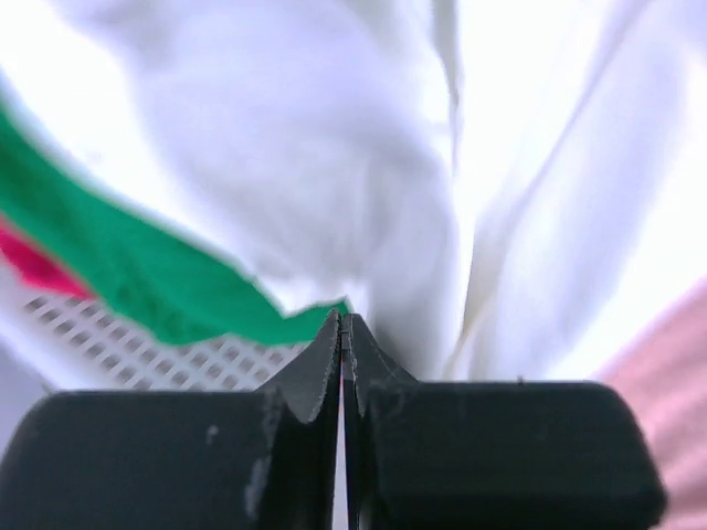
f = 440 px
Is pixel column 508, row 419 farther from the camera than pixel column 339, row 378, or is it the other way around? Format: JSON
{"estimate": "pixel column 339, row 378"}
Looking at this photo, what's the depth of pixel column 72, row 441? Answer in m. Format: JSON
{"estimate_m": 0.032}
Okay, pixel column 446, row 447 versus pixel column 349, row 382: which one's closer to the camera? Format: JSON
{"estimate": "pixel column 446, row 447"}
Identify the one closer to the camera: pixel column 296, row 391 or pixel column 243, row 512. Format: JSON
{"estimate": "pixel column 243, row 512"}
